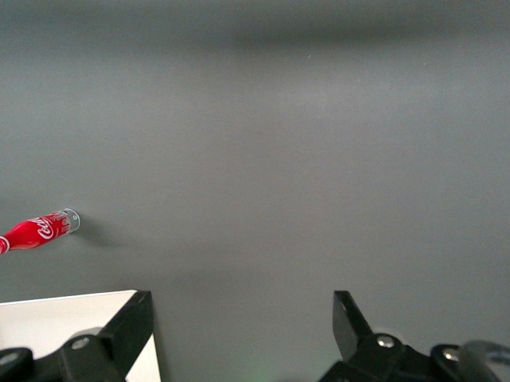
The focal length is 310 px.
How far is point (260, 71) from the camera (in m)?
0.597
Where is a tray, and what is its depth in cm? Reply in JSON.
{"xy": [64, 318], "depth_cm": 68.6}
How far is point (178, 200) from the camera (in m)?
0.640
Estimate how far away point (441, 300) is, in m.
0.650
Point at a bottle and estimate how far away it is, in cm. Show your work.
Location: (41, 229)
Edges: (34, 218), (42, 244)
Span in the image = √((42 − 34)² + (244 − 218)²) = 27 px
Real span ≈ 5.1 cm
Depth = focal length × real span / span in the image = 310 × 5.1 / 27 = 58.6 cm
